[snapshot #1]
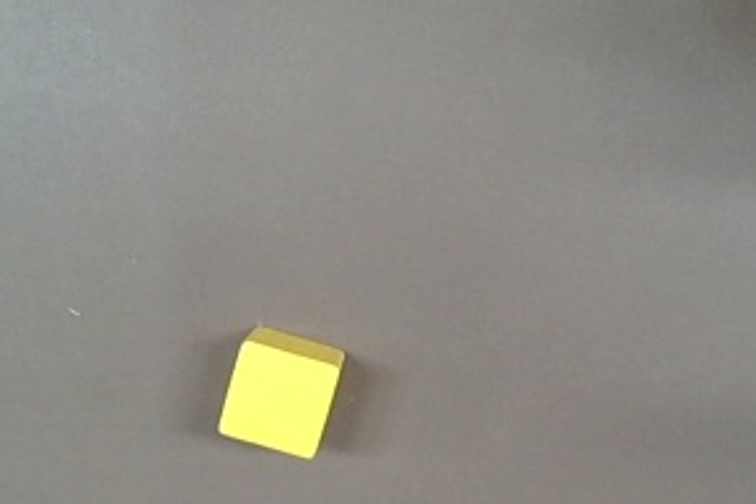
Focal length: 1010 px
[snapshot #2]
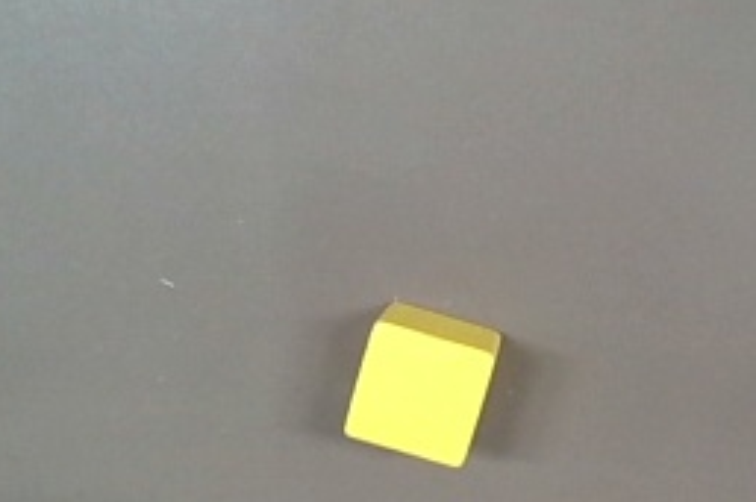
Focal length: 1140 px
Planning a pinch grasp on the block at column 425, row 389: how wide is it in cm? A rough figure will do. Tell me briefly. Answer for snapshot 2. Something like 5 centimeters.
